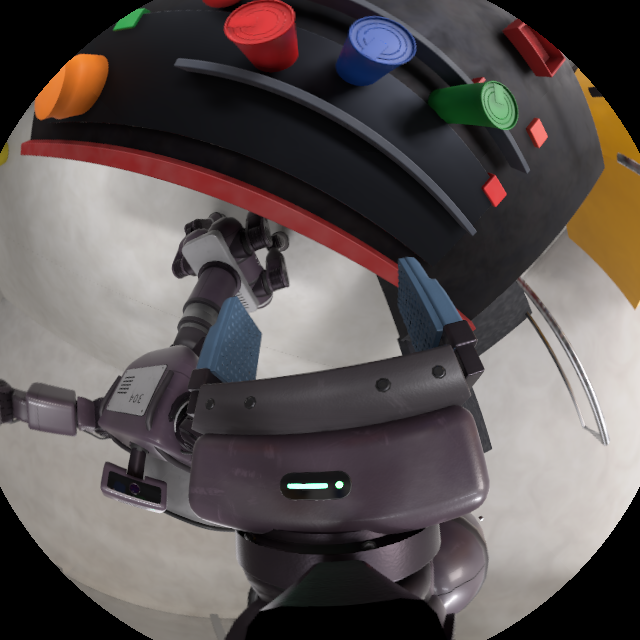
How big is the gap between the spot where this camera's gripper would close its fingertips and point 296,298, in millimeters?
1620

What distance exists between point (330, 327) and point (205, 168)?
71.89 inches

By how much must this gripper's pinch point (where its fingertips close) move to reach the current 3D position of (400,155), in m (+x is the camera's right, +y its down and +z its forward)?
(0.094, -0.182, 0.062)

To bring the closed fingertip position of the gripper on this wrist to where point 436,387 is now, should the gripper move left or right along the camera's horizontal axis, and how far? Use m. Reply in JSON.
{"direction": "right", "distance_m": 0.033}

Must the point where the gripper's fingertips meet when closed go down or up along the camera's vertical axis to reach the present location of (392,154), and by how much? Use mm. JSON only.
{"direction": "up", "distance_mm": 182}

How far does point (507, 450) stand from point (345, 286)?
7.077 feet

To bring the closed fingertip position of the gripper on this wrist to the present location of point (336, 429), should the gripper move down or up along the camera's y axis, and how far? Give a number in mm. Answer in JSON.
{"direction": "down", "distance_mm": 44}

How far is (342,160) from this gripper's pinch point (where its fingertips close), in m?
0.221

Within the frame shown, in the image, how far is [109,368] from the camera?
8.263ft

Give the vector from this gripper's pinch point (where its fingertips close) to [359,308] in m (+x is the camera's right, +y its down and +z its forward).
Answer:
(0.339, -0.087, 1.715)

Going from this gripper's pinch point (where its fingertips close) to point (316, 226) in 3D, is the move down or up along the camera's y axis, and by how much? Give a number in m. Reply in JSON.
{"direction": "up", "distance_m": 0.122}

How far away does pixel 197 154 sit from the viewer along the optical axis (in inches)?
8.25

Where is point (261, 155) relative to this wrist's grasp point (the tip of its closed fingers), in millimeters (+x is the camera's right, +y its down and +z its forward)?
(-76, -200, 87)

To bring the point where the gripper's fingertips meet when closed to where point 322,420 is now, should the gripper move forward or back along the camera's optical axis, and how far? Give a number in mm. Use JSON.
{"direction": "back", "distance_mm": 73}

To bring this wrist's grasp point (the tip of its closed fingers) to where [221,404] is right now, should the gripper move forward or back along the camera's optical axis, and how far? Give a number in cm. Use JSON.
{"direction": "back", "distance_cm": 6.3}

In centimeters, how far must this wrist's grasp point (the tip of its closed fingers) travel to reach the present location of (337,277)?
150.3

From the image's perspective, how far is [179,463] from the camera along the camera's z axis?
0.301 metres

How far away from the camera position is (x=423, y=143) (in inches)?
7.97

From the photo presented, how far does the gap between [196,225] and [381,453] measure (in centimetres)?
120.1

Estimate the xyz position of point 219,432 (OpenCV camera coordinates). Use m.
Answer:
(-0.034, 0.039, 0.062)
